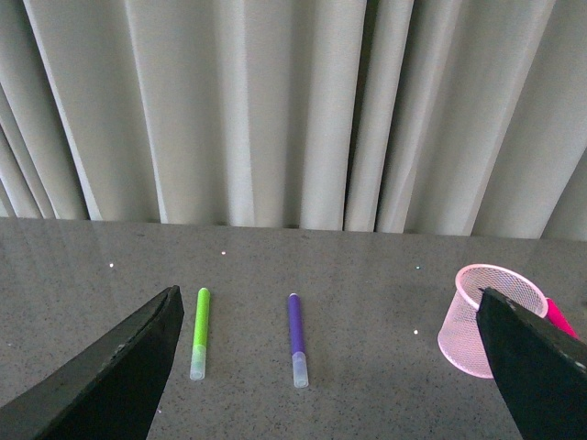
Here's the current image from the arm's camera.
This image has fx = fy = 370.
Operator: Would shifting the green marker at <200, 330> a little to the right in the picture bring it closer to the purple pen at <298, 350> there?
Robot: yes
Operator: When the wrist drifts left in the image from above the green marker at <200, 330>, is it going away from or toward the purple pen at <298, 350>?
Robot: away from
